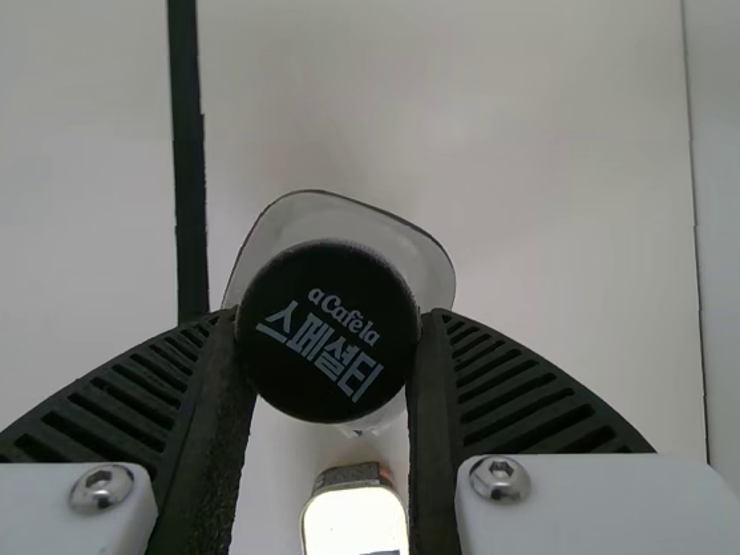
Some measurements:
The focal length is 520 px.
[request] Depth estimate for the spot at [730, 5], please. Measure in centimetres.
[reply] It's about 29.3 cm away.
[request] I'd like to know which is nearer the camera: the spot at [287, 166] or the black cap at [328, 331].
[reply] Going with the black cap at [328, 331].
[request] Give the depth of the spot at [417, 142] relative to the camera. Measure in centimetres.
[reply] About 32.1 cm.
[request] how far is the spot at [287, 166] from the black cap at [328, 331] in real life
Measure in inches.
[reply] 9.1 in or so.
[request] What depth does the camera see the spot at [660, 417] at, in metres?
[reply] That's 0.317 m.
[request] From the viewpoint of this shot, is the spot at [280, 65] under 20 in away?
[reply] Yes.
